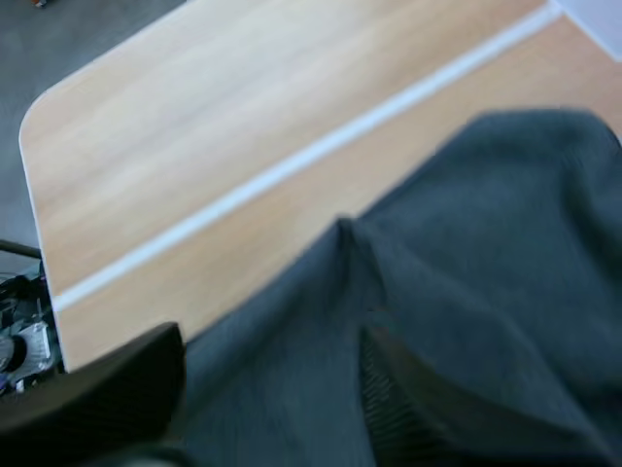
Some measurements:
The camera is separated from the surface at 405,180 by 26.2cm.
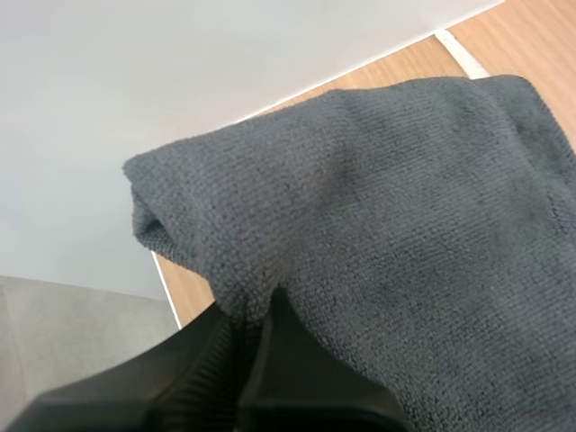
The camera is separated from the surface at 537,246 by 15.8cm.
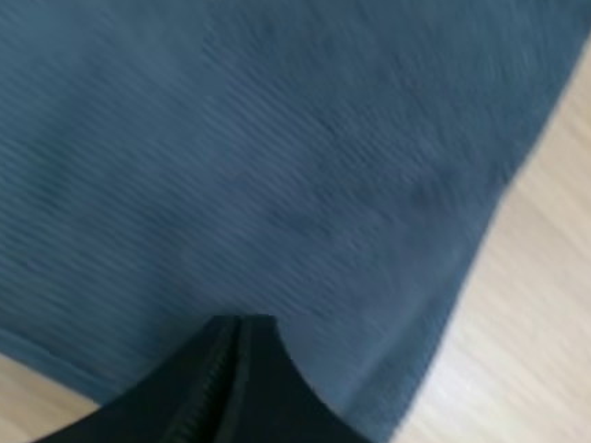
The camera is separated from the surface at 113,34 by 12.9cm.
